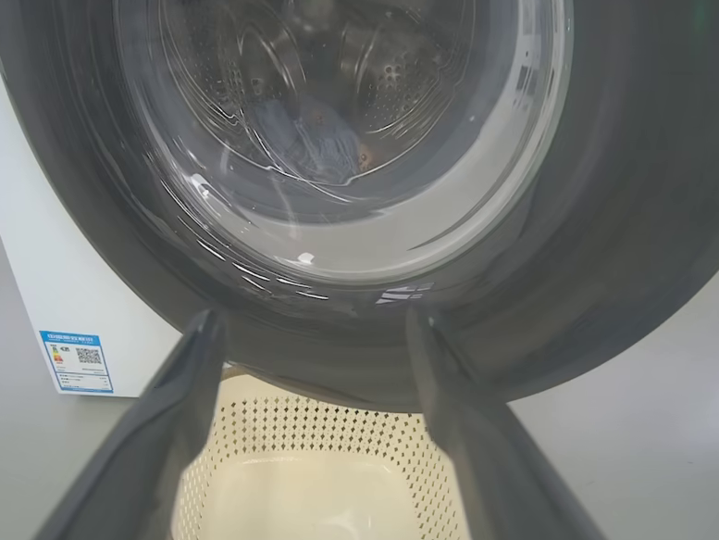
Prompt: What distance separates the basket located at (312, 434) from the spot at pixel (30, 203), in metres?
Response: 0.386 metres.

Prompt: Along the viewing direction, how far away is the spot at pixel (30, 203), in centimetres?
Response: 36.5 centimetres.

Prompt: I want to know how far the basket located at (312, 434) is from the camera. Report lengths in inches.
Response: 21.4 inches.

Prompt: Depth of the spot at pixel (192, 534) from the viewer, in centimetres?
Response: 42.4 centimetres.

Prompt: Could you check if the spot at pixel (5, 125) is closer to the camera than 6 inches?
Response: Nope.

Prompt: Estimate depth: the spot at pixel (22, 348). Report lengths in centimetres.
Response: 59.7 centimetres.

